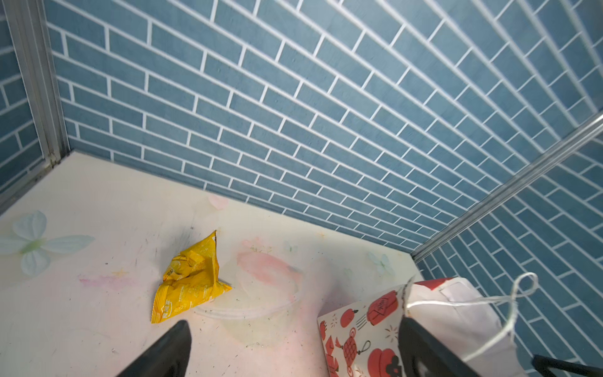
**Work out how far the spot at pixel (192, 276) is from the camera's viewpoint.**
The spot at pixel (192, 276) sits 37.2 centimeters from the camera.

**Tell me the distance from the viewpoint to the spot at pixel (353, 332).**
The depth of the spot at pixel (353, 332) is 35.3 centimeters.

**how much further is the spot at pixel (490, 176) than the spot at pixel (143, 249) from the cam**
The extra depth of the spot at pixel (490, 176) over the spot at pixel (143, 249) is 28.6 centimeters.

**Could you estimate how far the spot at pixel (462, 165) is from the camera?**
The camera sees the spot at pixel (462, 165) at a depth of 64.2 centimeters.

